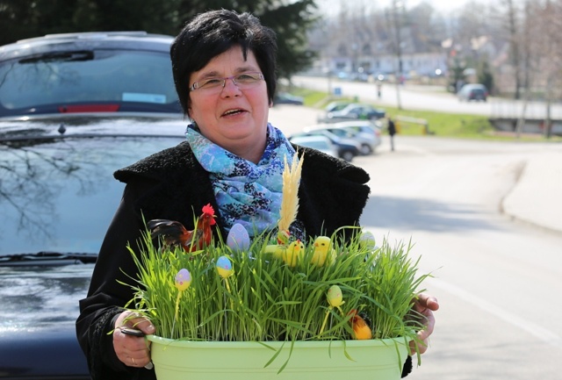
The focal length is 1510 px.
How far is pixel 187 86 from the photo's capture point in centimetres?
411

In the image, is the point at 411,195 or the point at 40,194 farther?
the point at 411,195

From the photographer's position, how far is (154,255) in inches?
133

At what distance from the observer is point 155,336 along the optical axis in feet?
10.8

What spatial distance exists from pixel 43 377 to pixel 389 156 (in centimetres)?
6280

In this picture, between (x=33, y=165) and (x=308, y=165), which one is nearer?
(x=308, y=165)

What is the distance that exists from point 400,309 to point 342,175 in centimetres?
91

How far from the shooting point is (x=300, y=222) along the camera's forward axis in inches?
158

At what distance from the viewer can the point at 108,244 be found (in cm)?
390

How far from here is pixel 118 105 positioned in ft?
28.2

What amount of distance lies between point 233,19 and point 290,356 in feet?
4.06

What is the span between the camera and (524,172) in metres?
47.8

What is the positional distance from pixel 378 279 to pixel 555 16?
72.7 meters

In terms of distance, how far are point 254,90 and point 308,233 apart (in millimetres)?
407

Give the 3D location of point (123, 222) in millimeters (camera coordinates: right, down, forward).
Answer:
(-409, 84, 3913)

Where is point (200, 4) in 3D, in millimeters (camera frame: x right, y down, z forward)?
(-1304, -3008, 24502)

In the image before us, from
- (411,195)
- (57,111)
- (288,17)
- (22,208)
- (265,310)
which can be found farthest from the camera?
(411,195)

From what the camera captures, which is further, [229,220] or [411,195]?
[411,195]

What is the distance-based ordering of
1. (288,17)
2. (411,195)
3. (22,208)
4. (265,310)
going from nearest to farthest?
(265,310) → (22,208) → (288,17) → (411,195)

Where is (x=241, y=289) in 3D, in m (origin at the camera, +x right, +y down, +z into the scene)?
(-0.08, 0.21, 3.19)

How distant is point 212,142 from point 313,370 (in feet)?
3.29

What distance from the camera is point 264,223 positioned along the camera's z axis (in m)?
3.90

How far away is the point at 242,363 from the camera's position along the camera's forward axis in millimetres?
3146
